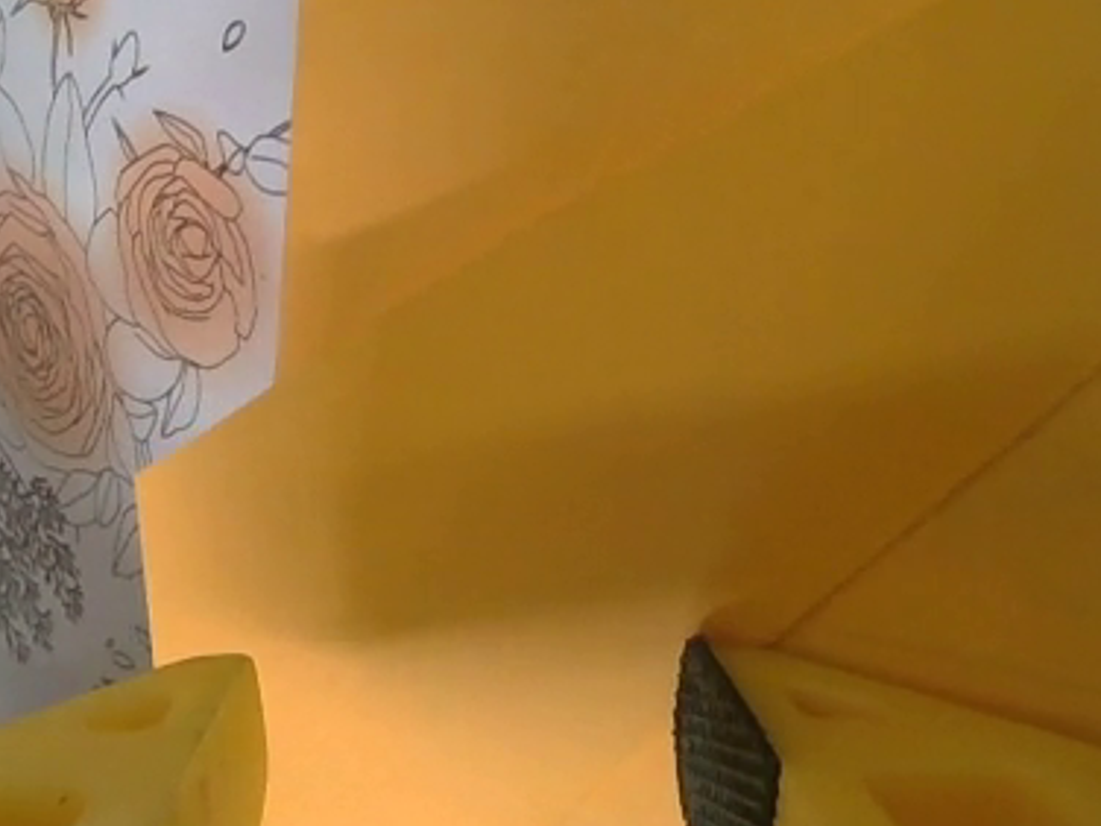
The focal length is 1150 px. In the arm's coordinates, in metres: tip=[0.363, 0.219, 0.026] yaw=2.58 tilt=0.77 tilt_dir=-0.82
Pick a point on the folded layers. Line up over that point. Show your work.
Folded layers: pixel (754, 147)
Spot straight below the gripper: (525, 670)
Error right in the picture ≈ 0.018 m
Error up in the picture ≈ 0.047 m
Picture right, in the arm's axes = (cos(yaw), sin(yaw)) = (cos(2.58), sin(2.58)) = (-0.846, 0.533)
Picture up, in the arm's axes = (-sin(yaw), cos(yaw)) = (-0.533, -0.846)
Move = error right × picture right + error up × picture up = 0.018 × (-0.846, 0.533) + 0.047 × (-0.533, -0.846) = (-0.040, -0.030) m
New position = tip + move = (0.363, 0.219) + (-0.040, -0.030) = (0.323, 0.189) m
Distance to move = √((-0.040)² + (-0.030)²) = 0.050 m
Lined up before the move (within 0.02 m)? 0.050 ≥ 0.02, so no
